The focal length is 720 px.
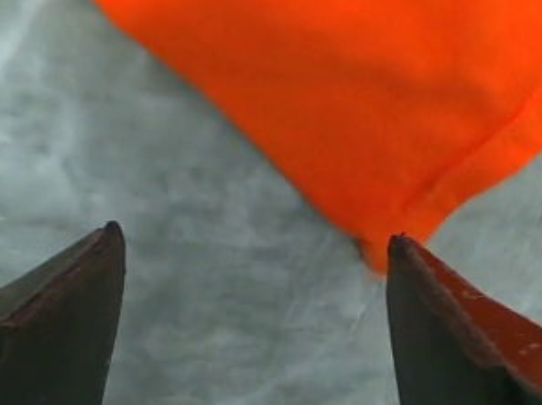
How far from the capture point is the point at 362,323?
0.765 ft

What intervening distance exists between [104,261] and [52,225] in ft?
0.23

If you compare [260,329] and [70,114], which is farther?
[260,329]

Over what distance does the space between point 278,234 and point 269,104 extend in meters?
0.04

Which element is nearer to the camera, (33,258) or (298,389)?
(33,258)

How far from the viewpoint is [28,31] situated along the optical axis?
0.18m

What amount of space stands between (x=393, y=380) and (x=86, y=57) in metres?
0.14

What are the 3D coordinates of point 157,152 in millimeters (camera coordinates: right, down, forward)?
(-31, -14, 199)

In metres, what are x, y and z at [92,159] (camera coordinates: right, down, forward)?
(-0.049, -0.012, 0.195)

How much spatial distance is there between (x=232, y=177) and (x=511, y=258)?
0.336 feet

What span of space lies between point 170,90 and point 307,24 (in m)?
0.04

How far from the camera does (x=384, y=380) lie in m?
0.24

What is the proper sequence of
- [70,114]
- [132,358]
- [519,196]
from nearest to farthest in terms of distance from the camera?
1. [70,114]
2. [132,358]
3. [519,196]

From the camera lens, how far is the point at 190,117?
19.9 cm

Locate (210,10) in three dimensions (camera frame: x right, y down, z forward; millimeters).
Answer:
(-15, -49, 178)

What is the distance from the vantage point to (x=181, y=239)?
20.8cm

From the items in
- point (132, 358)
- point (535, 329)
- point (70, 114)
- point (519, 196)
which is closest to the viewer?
point (535, 329)

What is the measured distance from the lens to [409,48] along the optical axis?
19.3cm

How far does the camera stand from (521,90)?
0.21m

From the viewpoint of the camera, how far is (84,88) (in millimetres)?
188

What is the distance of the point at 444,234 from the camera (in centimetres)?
23.2

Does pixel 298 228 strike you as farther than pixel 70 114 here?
Yes

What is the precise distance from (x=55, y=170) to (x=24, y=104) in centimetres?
1.9
